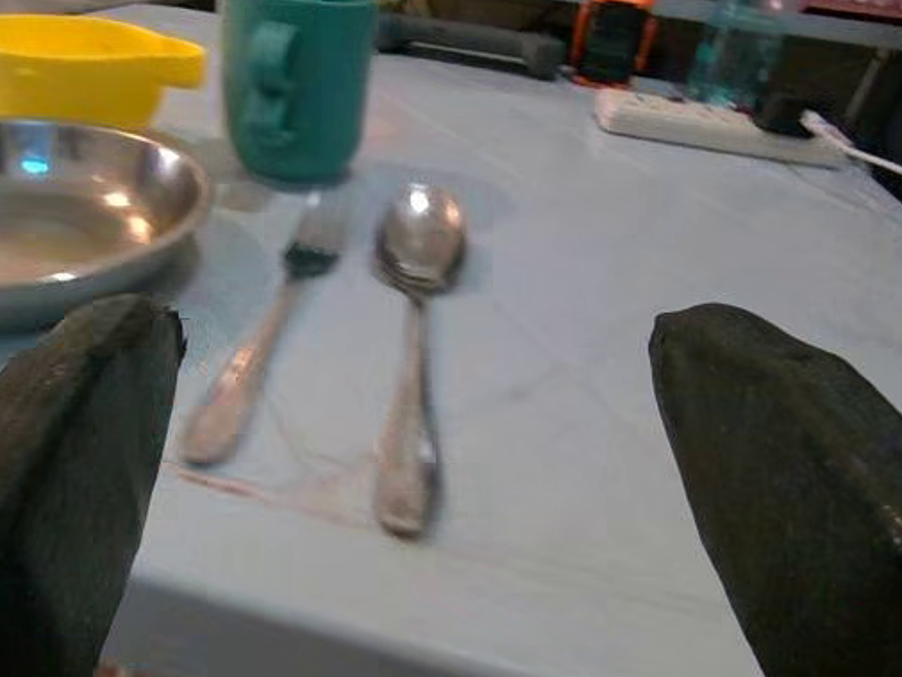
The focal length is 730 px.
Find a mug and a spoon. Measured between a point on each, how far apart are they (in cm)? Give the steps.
Mug: pixel (297, 34), depth ≈ 32.9 cm
Spoon: pixel (420, 243), depth ≈ 30.6 cm
Offset in the image plane ≈ 11.1 cm
Depth offset = 32.9 - 30.6 = 2.3 cm
Distance = √(offset in the image plane² + depth offset²) = √(11.1² + 2.3²) = 11.3 cm
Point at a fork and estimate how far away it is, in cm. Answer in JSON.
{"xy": [218, 422], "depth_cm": 21.4}
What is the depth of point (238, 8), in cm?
33.5
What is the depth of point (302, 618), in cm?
16.2
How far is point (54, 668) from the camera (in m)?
0.065
